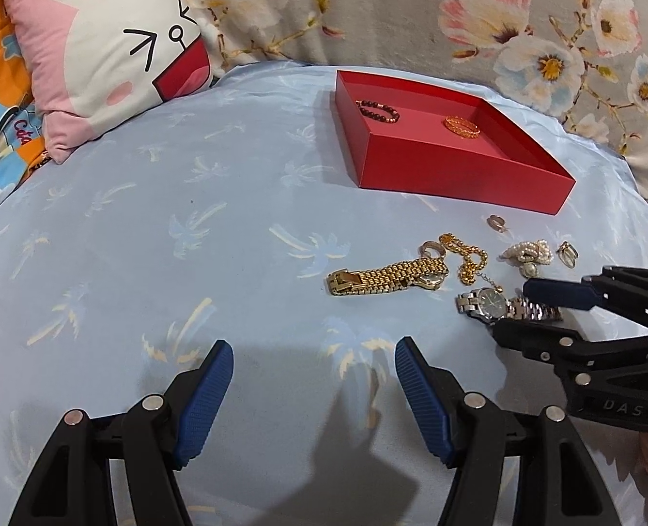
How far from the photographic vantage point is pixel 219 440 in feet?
0.337

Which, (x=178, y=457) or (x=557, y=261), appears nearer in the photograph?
(x=178, y=457)

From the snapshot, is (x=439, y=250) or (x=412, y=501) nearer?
(x=412, y=501)

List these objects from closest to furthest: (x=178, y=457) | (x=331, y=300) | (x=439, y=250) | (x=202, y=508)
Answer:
(x=178, y=457), (x=202, y=508), (x=331, y=300), (x=439, y=250)

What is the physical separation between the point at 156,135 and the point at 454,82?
53.4cm

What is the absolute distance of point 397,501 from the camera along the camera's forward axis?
9.1cm

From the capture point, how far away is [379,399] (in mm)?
123

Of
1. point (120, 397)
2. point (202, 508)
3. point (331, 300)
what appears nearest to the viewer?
point (202, 508)

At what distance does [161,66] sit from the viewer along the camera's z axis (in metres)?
0.320

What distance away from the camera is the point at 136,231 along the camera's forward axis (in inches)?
6.92

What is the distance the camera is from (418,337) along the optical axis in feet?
0.484

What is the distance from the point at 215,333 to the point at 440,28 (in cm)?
59.4

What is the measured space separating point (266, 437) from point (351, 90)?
0.421 metres

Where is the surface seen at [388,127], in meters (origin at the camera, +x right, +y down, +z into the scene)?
(0.080, -0.167, 0.336)

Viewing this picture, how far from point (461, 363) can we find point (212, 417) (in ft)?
0.400

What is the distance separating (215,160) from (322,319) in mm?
183

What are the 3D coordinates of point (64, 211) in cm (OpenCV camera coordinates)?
(-22.6, -4.6, 18.4)

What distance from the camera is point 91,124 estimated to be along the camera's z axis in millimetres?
262

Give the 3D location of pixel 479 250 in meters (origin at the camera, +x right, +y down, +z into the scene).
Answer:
(0.115, -0.009, 0.198)

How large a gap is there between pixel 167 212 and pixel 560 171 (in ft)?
1.280

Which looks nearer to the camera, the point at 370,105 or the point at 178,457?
the point at 178,457

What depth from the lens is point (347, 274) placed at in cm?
16.4

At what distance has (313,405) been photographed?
11.9 centimetres
